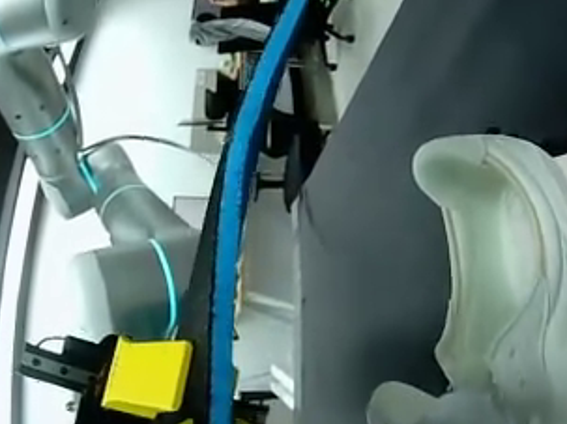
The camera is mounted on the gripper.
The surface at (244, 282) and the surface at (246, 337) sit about 0.680 m from each other.
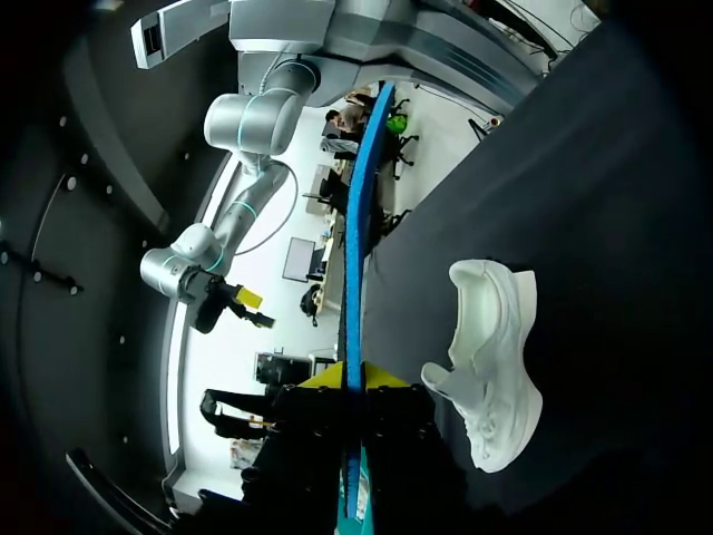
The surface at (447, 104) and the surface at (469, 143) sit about 0.819 m from each other.
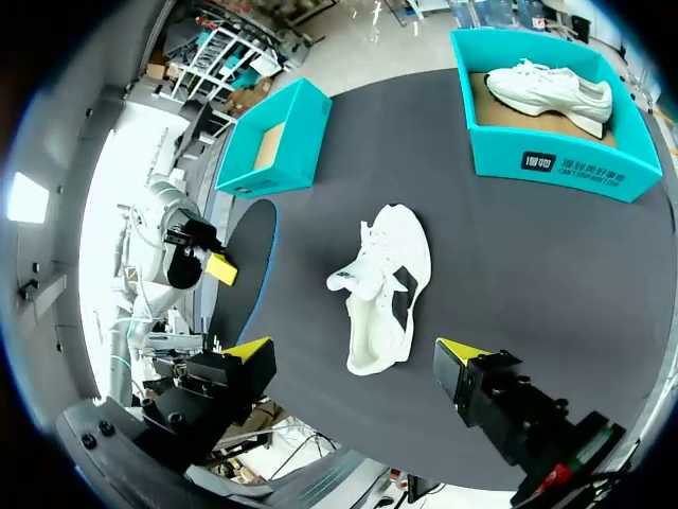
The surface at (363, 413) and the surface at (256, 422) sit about 1.288 m from each other.
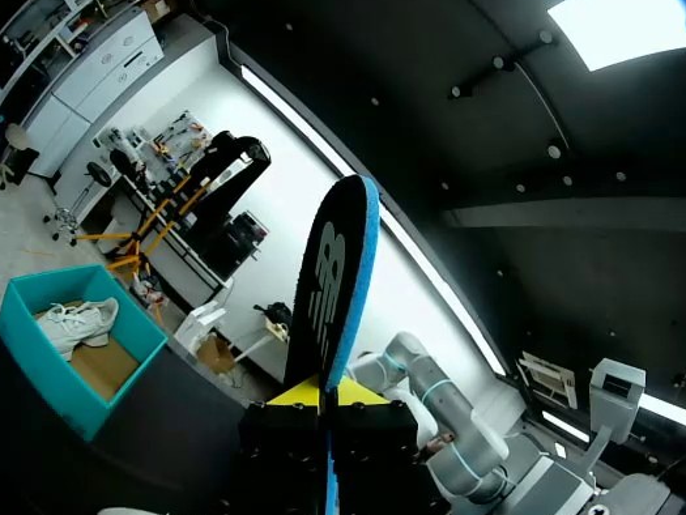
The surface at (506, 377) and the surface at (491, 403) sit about 0.631 m from each other.
